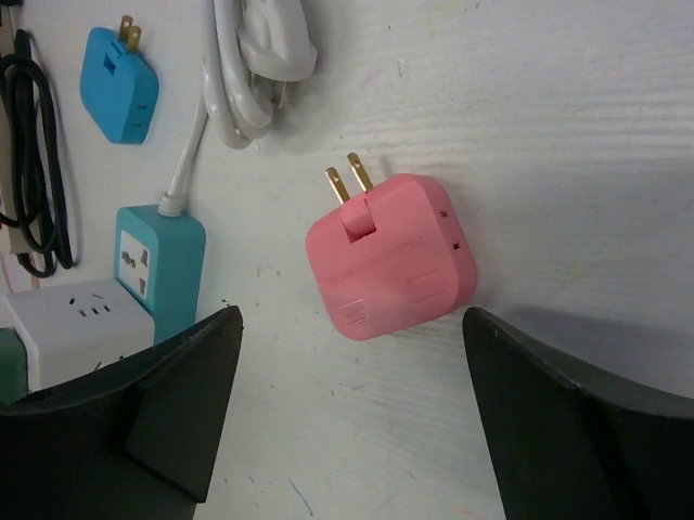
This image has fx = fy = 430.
1. the pink plug how wide
A) 0.064 meters B) 0.106 meters
A) 0.064 meters
2. What's the camera's distance to the brass prong seen at (343, 195)?
A) 0.087 meters B) 0.183 meters
B) 0.183 meters
3. how far apart the pink plug seen at (388, 255) and the white adapter block seen at (76, 327)
A) 0.667 meters B) 0.177 meters C) 0.343 meters D) 0.091 meters
B) 0.177 meters
